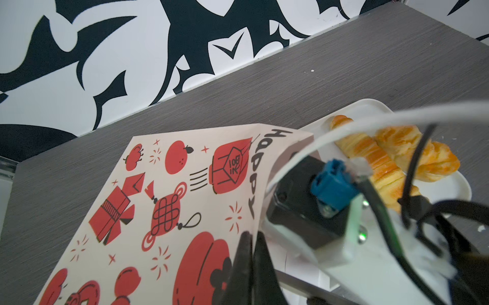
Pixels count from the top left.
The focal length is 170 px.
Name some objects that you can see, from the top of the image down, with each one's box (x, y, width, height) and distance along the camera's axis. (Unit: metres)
white plate: [300, 99, 172, 104]; 0.357 m
bread pastry: [330, 115, 91, 97]; 0.263 m
bread pastry: [375, 126, 85, 56]; 0.258 m

